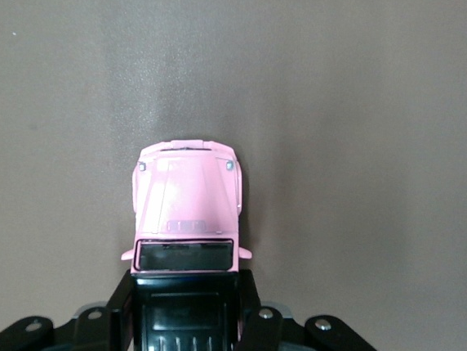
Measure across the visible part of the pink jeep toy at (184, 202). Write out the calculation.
True size: about 6.0 cm
Endpoints: (183, 140), (186, 271)
Apparent size = sqrt((186 - 183)^2 + (271 - 140)^2) = 131 px
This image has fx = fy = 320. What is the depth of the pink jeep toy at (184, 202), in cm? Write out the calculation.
Depth = focal length * true size / apparent size = 320 * 6.0 / 131 = 14.7 cm
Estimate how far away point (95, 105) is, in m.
0.166
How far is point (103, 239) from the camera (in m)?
0.173
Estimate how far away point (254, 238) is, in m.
0.169
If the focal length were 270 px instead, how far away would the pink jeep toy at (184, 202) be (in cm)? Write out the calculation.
Depth = focal length * true size / apparent size = 270 * 6.0 / 131 = 12.4 cm
